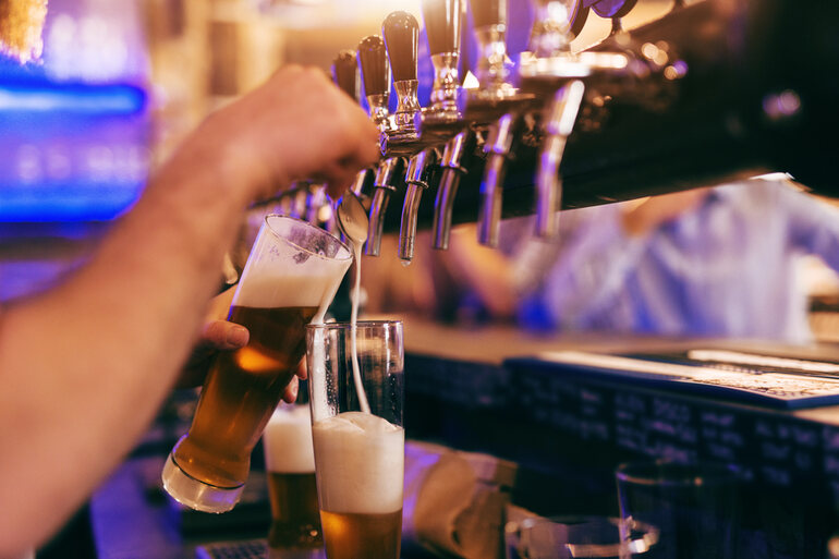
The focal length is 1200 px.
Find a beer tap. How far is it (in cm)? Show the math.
Position in the image: (405, 119)
Endpoints: (401, 12), (412, 258)
Apparent size = sqrt((412 - 401)^2 + (258 - 12)^2) = 246 px
Actual size: about 25.0 cm
Depth = focal length * actual size / apparent size = 1200 * 25.0 / 246 = 122.0 cm
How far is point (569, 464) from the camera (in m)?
1.714
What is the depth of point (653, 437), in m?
1.469
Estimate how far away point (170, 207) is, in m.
1.016
